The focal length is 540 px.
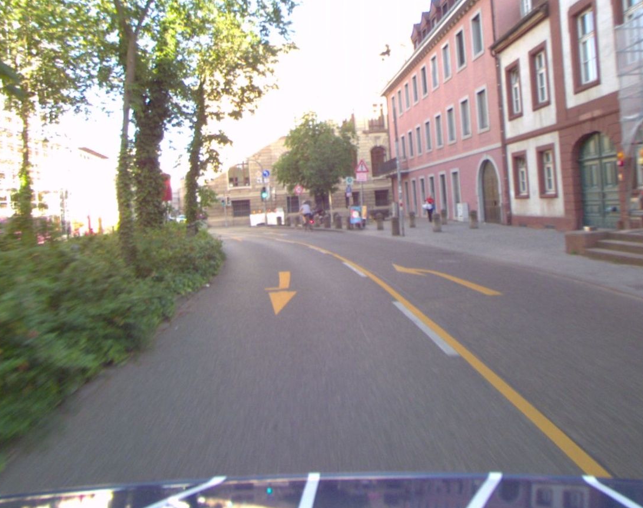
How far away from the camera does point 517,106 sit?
22.3 metres

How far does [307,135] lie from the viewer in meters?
40.8

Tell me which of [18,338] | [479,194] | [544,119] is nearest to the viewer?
[18,338]

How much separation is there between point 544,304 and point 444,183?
84.8 feet

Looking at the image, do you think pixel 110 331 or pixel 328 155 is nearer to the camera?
pixel 110 331

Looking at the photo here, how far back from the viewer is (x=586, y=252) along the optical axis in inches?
480

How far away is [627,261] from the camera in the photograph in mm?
10710

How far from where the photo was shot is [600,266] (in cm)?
1150

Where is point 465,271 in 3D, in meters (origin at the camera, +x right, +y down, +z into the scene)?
(3.29, 0.36, 12.36)

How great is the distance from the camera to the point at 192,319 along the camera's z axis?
8.19 metres

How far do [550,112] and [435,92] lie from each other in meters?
14.6

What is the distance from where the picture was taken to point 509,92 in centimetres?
2229

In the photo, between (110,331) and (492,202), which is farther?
(492,202)

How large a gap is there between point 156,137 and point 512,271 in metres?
9.25

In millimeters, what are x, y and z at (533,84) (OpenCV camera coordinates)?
(8075, -6467, 19959)

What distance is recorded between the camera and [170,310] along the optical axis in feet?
26.3

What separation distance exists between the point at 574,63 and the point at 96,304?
16.6 m

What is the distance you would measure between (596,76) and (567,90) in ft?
4.56

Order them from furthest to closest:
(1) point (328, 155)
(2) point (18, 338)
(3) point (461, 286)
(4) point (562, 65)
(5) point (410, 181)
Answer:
(5) point (410, 181) → (1) point (328, 155) → (4) point (562, 65) → (3) point (461, 286) → (2) point (18, 338)

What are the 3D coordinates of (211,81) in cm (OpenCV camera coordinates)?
(-373, -590, 1773)

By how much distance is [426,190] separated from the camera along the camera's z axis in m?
38.1

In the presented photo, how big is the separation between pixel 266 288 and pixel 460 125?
21.3 meters

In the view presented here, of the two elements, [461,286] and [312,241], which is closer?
[461,286]
